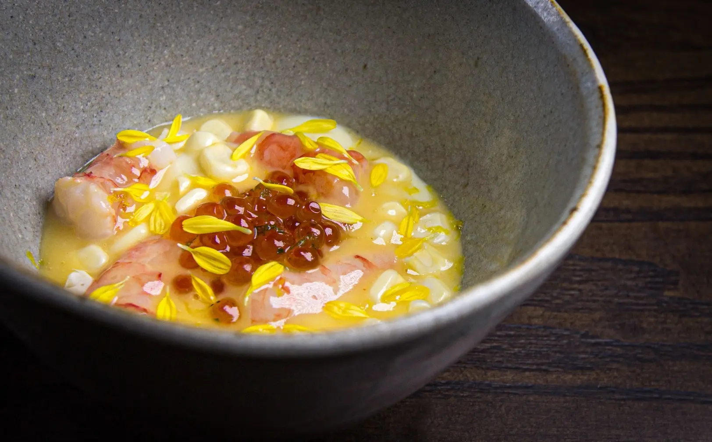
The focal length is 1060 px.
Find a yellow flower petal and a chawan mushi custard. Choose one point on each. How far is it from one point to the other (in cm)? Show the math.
Yellow flower petal: pixel (211, 225), depth: about 23.0 cm
Chawan mushi custard: pixel (253, 226), depth: about 23.4 cm
Gap across the image: about 0.9 cm
Depth gap = 23.4 - 23.0 = 0.4 cm
Straight-line distance = sqrt(gap across the image^2 + depth gap^2) = sqrt(0.9^2 + 0.4^2) = 1.0 cm
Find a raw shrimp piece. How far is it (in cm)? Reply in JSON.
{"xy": [312, 287], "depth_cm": 22.5}
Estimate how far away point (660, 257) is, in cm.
26.6
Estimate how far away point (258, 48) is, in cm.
27.5
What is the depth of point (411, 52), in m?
0.266
